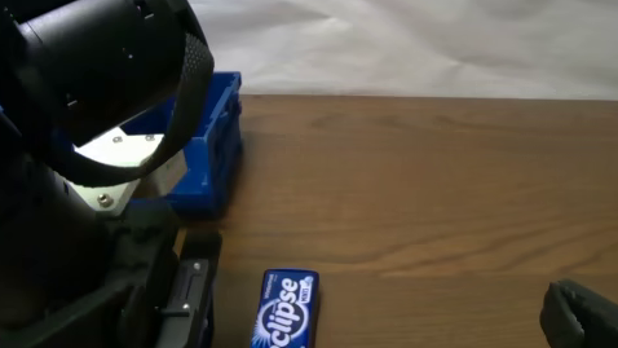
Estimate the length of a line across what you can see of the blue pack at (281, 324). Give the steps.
Real size ≈ 3.7 cm
Endpoints: (255, 322), (314, 328)
Apparent size = √((314 − 255)² + (328 − 322)²) = 59 px
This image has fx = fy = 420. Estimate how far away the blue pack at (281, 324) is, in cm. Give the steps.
Depth = focal length × real size ÷ apparent size = 420 × 3.7 ÷ 59 = 26.3 cm
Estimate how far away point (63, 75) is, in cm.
12.3
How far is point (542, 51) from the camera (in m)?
0.603
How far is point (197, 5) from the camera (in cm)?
54.7
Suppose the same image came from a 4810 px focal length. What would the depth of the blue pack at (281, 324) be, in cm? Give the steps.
Depth = focal length × real size ÷ apparent size = 4810 × 3.7 ÷ 59 = 301.6 cm
